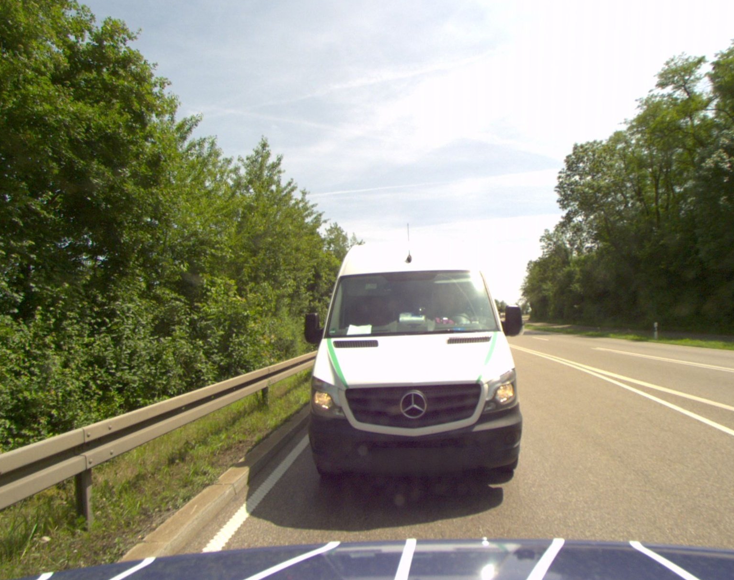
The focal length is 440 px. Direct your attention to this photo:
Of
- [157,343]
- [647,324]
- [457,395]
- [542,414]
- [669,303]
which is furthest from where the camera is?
[647,324]

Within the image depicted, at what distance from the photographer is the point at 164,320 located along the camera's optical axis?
9762 millimetres

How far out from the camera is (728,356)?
13228mm

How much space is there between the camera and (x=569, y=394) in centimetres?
831

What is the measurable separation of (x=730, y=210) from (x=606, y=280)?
2705 centimetres

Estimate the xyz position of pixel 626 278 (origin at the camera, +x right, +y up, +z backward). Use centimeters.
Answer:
(2785, 121, -4382)

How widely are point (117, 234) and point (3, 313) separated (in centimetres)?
239

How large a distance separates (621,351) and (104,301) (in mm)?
17190

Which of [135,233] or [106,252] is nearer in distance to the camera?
[106,252]

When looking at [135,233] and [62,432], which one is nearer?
[62,432]

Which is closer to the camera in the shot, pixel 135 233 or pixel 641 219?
pixel 135 233

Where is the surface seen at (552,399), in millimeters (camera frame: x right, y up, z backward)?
(3624, -2117, -7947)

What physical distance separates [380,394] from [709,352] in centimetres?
1688

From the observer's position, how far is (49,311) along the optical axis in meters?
6.58

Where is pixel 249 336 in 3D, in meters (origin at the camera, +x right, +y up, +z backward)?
(-3.00, -1.28, -11.89)

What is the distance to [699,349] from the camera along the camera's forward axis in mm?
16267

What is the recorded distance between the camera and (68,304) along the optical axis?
6726mm

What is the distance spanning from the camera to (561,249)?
64.3 m

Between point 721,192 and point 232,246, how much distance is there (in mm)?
26876

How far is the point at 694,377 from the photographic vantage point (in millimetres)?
9674

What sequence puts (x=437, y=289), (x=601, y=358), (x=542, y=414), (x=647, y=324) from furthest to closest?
(x=647, y=324) > (x=601, y=358) > (x=542, y=414) > (x=437, y=289)

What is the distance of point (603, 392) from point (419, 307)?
17.1 ft

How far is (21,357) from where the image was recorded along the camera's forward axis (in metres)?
5.75
